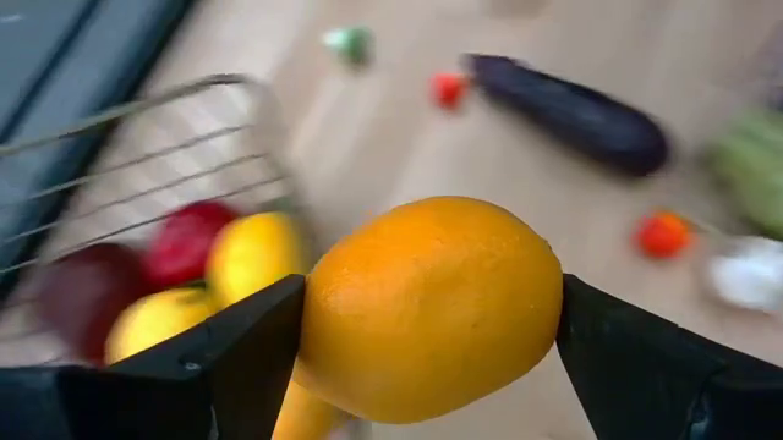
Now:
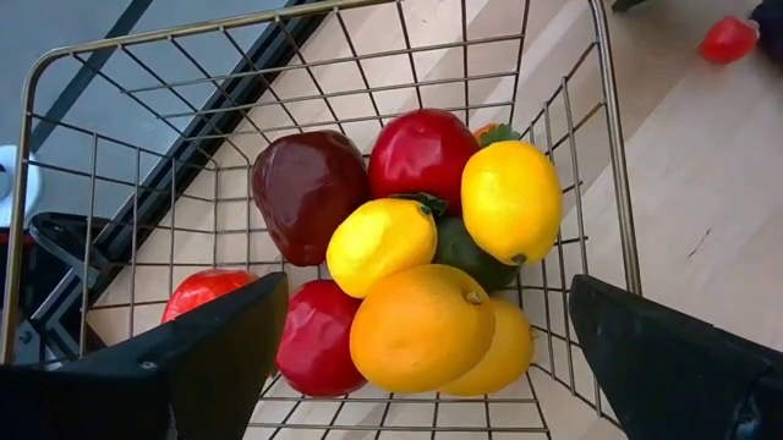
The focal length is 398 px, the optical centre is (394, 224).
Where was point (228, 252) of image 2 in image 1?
hidden
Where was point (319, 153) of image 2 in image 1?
[86, 270]
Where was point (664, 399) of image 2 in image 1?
on the gripper
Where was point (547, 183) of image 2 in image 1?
[270, 250]
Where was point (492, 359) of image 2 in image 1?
[281, 423]
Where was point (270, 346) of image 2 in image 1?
on the gripper
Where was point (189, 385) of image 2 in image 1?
on the gripper
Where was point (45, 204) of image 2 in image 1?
out of view
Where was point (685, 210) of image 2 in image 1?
hidden
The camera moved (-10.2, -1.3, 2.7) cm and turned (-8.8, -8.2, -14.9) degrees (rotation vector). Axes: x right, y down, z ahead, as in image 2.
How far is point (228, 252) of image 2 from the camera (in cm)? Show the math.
Same point in image 1: hidden, so can't triangulate
Depth by eye ≈ 30.6 cm
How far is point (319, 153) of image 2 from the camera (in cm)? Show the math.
Same point in image 1: (86, 270)
Lens distortion: small
Without the rotation = (86, 270) rotated by (8.8, 8.2, 14.9) degrees = (172, 141)
Parallax in x = 172 − 319 = -147 px
Pixels from centre = 172 − 394 = -222 px
Depth = (focal length × move right − pixels from centre × move ahead) ÷ parallax = (398 × (-10.2) − (-222) × 2.7) ÷ (-147) = (-4059.6 − (-599.4)) ÷ (-147) = -3460.2 ÷ (-147) = 23.5 cm
